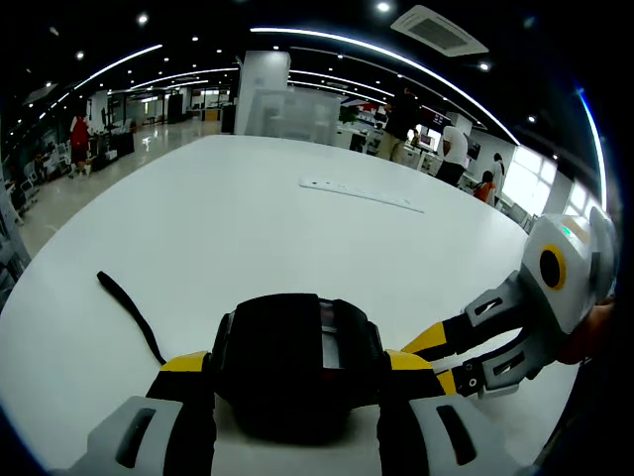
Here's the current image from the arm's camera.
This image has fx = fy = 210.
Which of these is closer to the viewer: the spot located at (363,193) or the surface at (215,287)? surface at (215,287)
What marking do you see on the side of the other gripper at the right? It has a black round spot with a yellow ring around it.
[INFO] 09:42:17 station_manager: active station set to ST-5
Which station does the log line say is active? ST-5
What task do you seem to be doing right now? Gripping a black object on a table
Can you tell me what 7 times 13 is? 91
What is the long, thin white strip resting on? The long, thin white strip is resting on the white tabletop.
